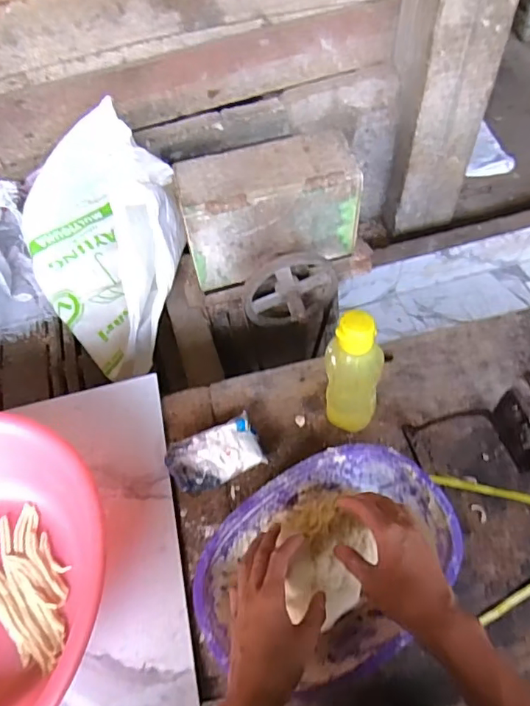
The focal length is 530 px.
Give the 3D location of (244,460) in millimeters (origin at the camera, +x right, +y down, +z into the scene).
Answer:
(-28, 146, 714)

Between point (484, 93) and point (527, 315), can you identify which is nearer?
point (527, 315)

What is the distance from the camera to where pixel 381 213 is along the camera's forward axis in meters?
2.143

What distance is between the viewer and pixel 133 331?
1.127m

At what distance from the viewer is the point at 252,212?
1.003m

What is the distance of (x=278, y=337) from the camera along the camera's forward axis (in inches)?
46.76

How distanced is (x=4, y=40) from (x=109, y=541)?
1336 millimetres

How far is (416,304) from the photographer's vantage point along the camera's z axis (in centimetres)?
191.4

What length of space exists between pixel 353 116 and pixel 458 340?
1271mm

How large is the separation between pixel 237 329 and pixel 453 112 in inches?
44.47

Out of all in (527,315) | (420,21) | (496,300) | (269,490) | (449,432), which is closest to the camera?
(269,490)

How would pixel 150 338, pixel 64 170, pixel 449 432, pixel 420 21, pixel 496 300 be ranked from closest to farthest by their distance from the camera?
pixel 449 432
pixel 150 338
pixel 64 170
pixel 420 21
pixel 496 300

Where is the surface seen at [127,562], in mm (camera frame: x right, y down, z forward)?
(-175, 267, 671)

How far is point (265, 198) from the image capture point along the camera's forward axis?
981 millimetres

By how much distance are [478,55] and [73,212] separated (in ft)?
4.160

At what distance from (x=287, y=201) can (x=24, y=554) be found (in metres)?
0.732

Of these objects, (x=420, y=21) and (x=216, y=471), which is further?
(x=420, y=21)

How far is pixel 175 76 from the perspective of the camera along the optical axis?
1.582 m

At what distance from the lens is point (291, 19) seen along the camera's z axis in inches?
61.49

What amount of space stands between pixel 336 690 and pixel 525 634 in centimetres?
22.4

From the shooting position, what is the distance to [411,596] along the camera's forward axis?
1.522ft

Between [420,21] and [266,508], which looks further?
[420,21]

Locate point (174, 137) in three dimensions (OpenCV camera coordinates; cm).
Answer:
(-28.2, -67.3, 164.4)
